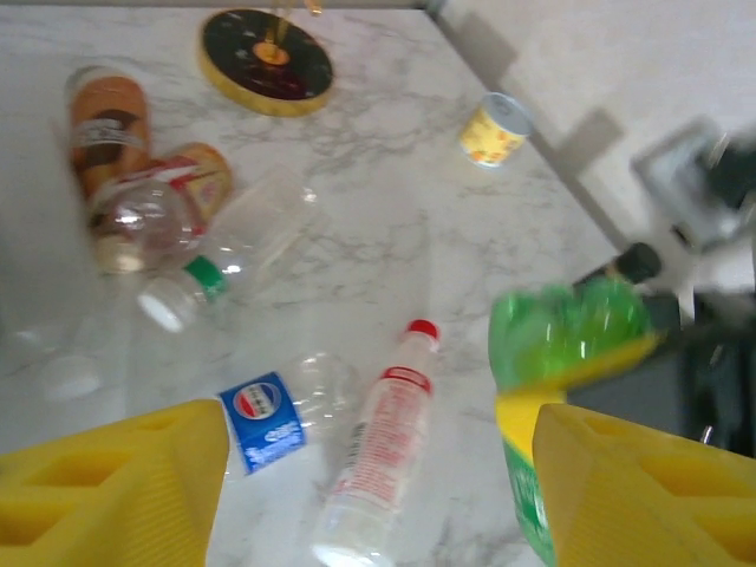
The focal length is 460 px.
If the gripper were directly over the blue label seen at (x=266, y=414) but should be over the red cap seen at (x=423, y=328), which way should it shift to correct the error, right or left? Format: JSON
Answer: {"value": "right"}
If this photo were rotated a quarter turn clockwise, would the red cap seen at (x=423, y=328) end up below or above the blue label seen at (x=266, y=414)? Format: JSON
Answer: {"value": "below"}
